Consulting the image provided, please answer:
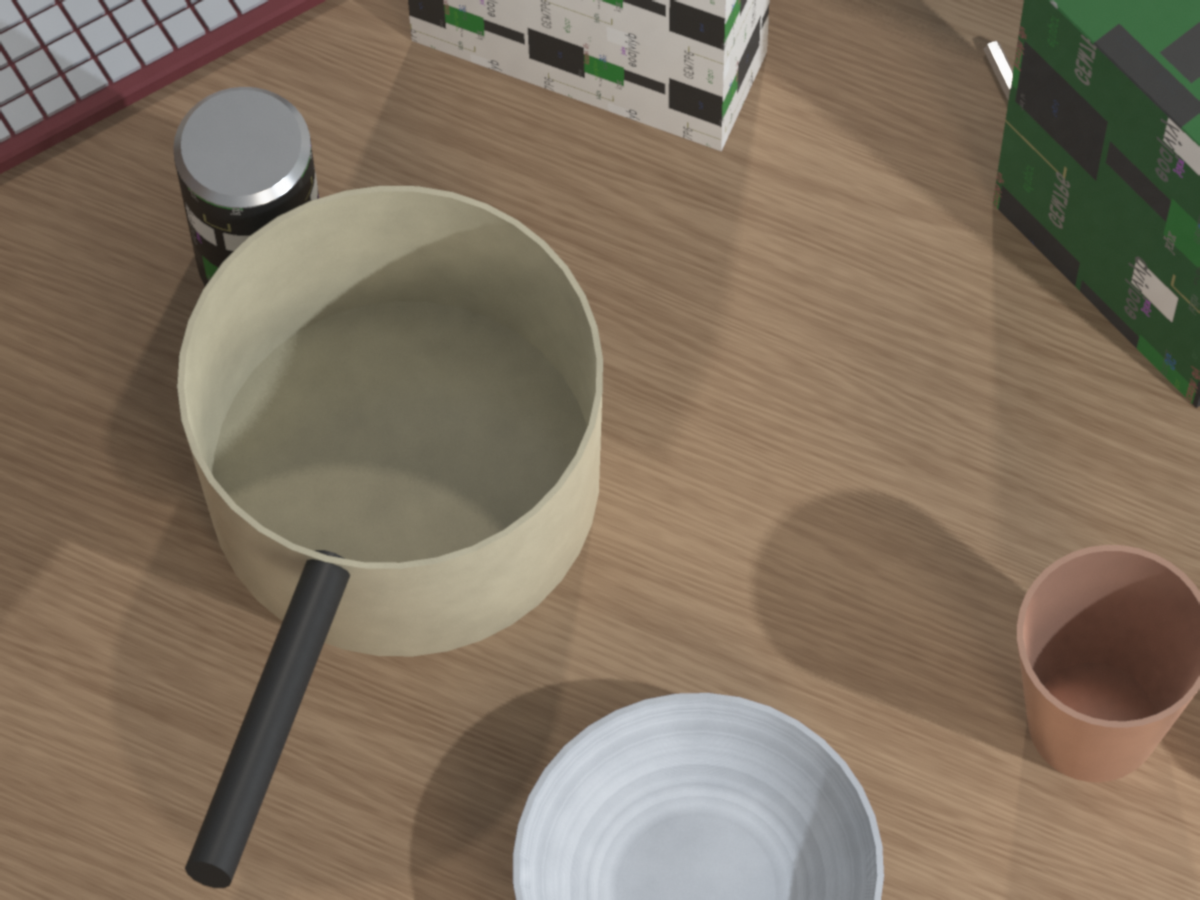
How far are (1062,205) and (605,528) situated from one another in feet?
0.90

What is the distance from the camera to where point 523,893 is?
1968mm

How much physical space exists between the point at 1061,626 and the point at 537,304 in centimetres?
30.1

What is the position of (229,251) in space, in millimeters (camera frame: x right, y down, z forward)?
(-181, -97, 2074)

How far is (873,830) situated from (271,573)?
30.8cm

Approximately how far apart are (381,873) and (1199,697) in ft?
1.32

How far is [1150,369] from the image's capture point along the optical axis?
2119mm

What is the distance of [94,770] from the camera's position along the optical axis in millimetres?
2037

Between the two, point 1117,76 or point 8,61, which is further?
point 8,61

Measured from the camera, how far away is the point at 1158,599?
1.98m

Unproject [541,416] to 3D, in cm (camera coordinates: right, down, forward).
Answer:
(-2.9, -1.7, 210.8)

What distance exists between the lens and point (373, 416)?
2109 millimetres

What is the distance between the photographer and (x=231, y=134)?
204.2 cm

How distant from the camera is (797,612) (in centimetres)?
206.7

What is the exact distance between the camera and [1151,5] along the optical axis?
195.1 cm

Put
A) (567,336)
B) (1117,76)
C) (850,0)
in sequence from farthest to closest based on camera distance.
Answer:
1. (850,0)
2. (567,336)
3. (1117,76)

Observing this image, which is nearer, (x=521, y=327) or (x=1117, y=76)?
(x=1117, y=76)
